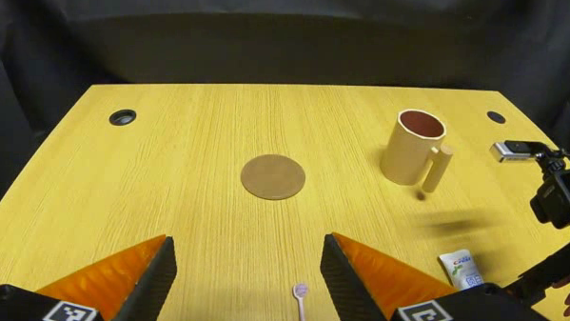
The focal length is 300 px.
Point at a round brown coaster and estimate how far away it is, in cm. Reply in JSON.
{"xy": [272, 176], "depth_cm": 41.9}
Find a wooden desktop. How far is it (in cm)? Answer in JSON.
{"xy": [181, 170], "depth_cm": 42.8}
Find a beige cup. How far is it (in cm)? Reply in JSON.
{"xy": [412, 147], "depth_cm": 37.2}
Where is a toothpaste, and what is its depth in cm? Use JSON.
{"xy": [460, 268], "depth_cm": 26.5}
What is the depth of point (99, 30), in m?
0.53
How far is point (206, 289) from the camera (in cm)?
27.3
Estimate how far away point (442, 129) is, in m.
0.38
